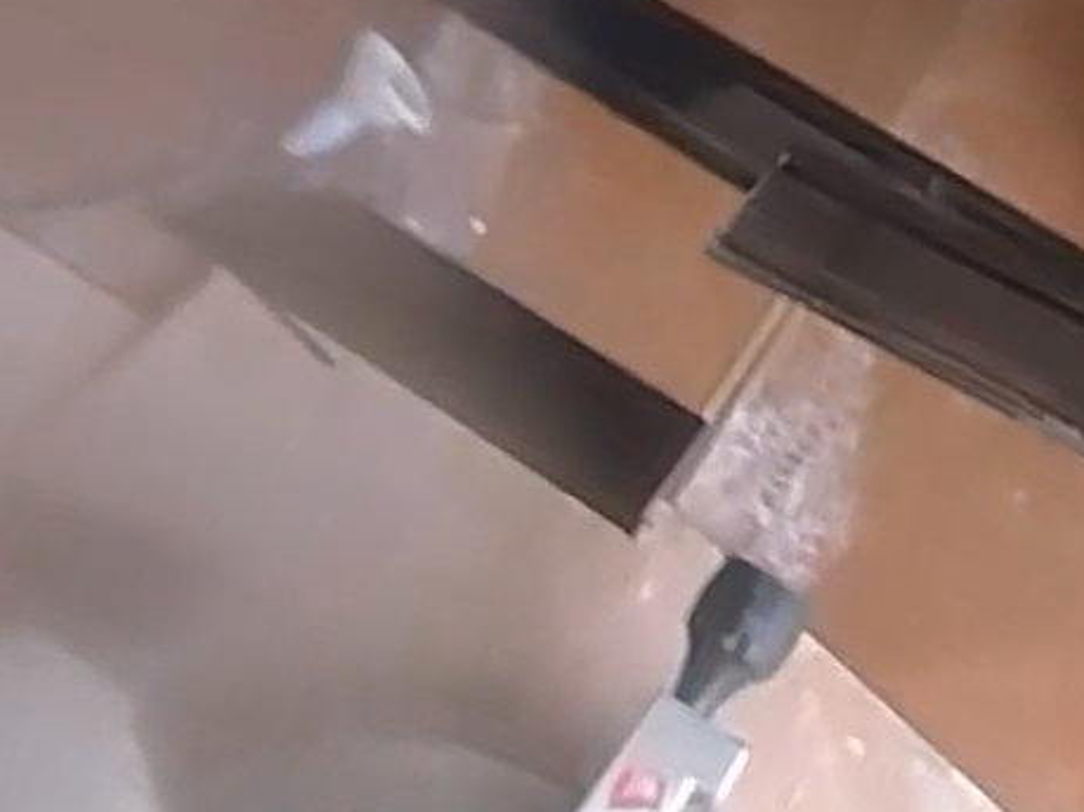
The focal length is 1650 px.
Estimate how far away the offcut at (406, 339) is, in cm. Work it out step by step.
Endpoints: (215, 192), (669, 480)
Physical size ≈ 24.1 cm
Apparent size = √((669 − 215)² + (480 − 192)²) = 538 px
Depth = focal length × physical size ÷ apparent size = 1650 × 24.1 ÷ 538 = 73.9 cm
